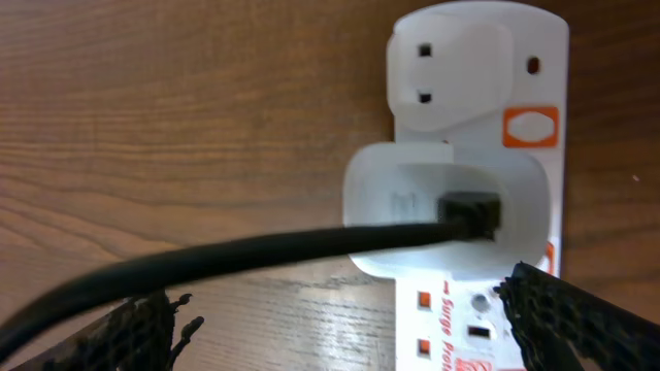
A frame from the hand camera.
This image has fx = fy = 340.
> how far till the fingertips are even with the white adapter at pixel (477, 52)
The along-axis distance from the fingertips to the white adapter at pixel (477, 52) works out to 6.7 centimeters.
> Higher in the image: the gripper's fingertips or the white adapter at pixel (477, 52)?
The white adapter at pixel (477, 52) is higher in the image.
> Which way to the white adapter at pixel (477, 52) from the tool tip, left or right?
Relative to the gripper, the white adapter at pixel (477, 52) is on the right.
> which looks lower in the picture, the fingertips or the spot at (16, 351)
The spot at (16, 351) is lower in the picture.
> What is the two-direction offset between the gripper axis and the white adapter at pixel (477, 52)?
The sideways and vertical offset from the gripper's axis to the white adapter at pixel (477, 52) is 5.8 centimeters right and 6.4 centimeters up.
